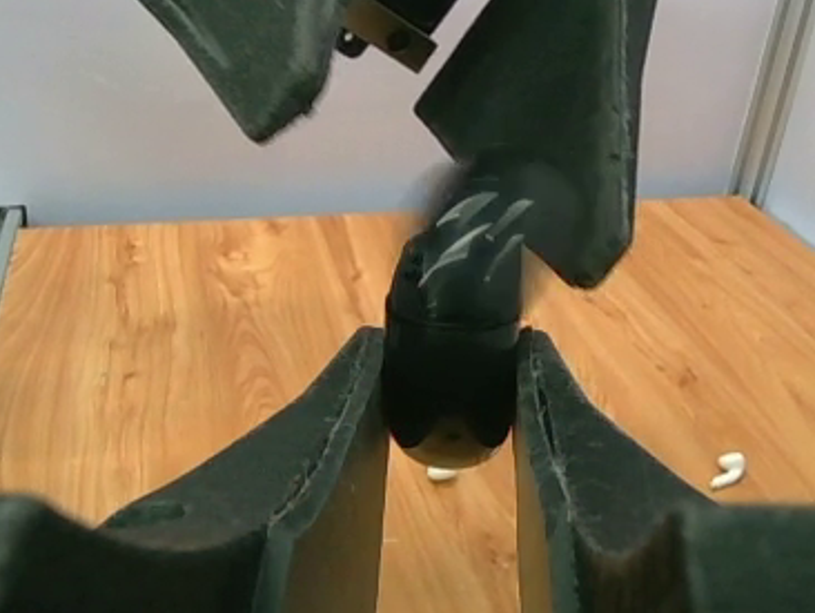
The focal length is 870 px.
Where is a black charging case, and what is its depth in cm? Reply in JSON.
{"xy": [453, 333], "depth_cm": 12.4}
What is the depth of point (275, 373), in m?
0.577
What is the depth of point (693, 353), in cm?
66.1
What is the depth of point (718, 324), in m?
0.704
